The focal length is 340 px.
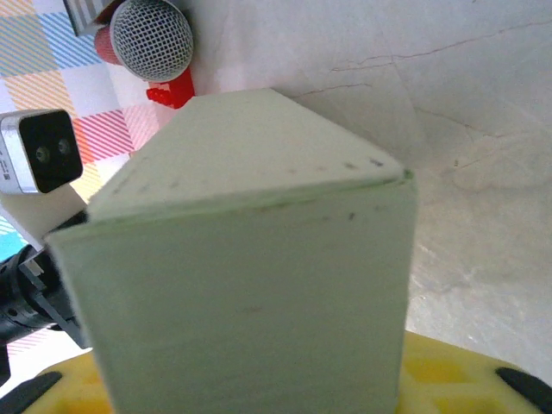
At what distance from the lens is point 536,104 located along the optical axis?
0.259 ft

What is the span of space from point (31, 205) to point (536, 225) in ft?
0.808

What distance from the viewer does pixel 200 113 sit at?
0.118 m

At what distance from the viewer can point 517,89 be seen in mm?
81

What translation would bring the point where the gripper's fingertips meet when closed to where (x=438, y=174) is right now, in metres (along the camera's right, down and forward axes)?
(0.052, -0.046, 0.015)

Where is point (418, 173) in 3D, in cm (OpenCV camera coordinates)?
(5.0, -1.2, 11.4)

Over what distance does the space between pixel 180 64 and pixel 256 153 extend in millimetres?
192

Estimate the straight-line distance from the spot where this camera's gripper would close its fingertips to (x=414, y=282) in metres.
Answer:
0.070

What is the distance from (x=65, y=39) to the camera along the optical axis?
0.595 meters

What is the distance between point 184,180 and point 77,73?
707 mm

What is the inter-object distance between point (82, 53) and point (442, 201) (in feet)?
2.309

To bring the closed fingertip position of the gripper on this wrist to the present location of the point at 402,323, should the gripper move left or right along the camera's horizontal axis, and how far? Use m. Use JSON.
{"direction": "right", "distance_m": 0.019}

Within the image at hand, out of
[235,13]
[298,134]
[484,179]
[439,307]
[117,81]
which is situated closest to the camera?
[298,134]

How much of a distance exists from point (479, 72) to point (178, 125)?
83 millimetres

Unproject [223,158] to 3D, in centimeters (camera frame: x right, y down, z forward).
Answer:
(-0.9, -0.9, 6.1)

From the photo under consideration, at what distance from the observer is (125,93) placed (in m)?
0.533

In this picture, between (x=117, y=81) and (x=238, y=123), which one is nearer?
(x=238, y=123)

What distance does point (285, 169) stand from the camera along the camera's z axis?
2.06 inches

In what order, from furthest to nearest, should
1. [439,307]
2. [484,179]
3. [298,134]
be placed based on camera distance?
1. [439,307]
2. [484,179]
3. [298,134]

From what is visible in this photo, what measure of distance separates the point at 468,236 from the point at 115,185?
10.3 cm

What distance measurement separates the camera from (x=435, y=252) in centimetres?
12.0

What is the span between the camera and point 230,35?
189mm

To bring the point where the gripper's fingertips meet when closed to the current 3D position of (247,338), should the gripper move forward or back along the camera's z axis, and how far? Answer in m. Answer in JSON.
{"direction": "back", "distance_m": 0.042}

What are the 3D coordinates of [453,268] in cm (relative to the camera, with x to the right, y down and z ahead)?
(6.3, 2.1, 11.6)

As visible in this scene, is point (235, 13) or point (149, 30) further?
point (149, 30)

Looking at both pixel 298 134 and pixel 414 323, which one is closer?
pixel 298 134

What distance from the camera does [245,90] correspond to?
179mm
